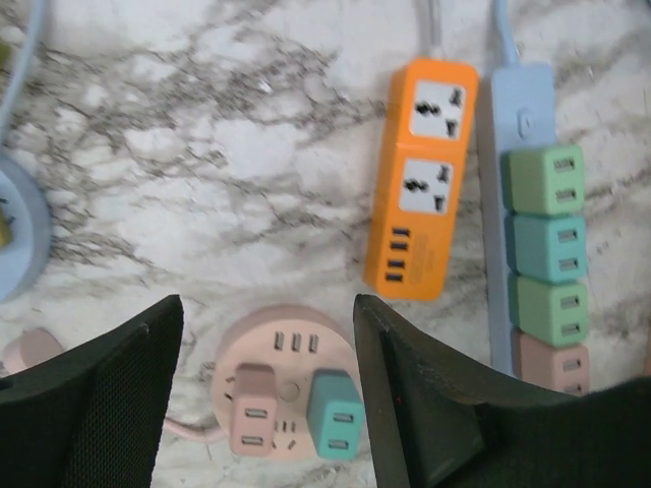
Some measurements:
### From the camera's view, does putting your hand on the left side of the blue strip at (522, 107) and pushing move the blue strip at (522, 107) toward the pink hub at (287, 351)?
no

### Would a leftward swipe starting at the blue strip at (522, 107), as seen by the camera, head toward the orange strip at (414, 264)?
yes

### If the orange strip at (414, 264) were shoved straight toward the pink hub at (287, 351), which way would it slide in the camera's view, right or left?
left

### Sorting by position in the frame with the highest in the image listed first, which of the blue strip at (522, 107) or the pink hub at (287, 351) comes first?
the blue strip

